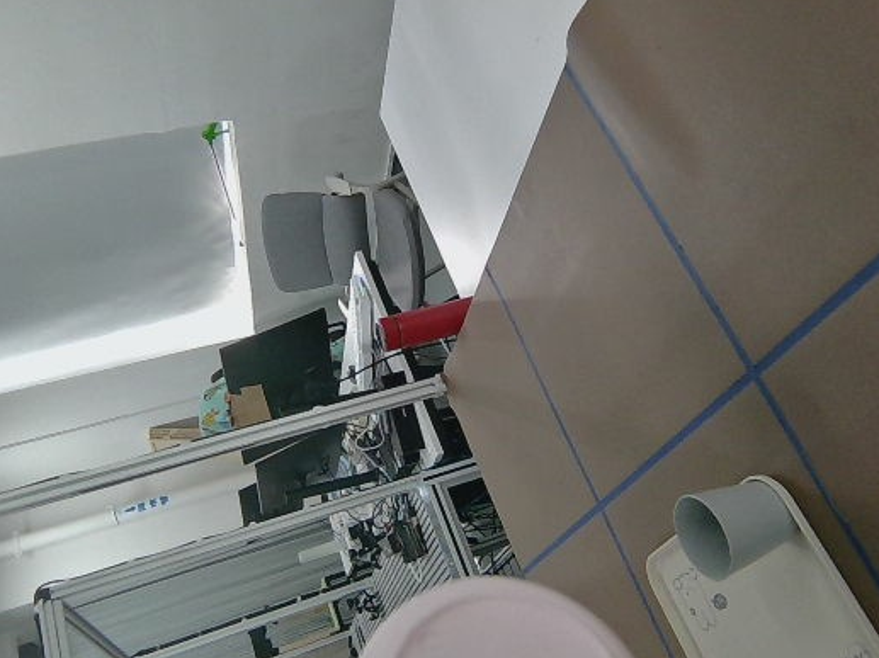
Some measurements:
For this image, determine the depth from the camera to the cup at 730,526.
67 cm.

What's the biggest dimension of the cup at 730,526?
10 cm.

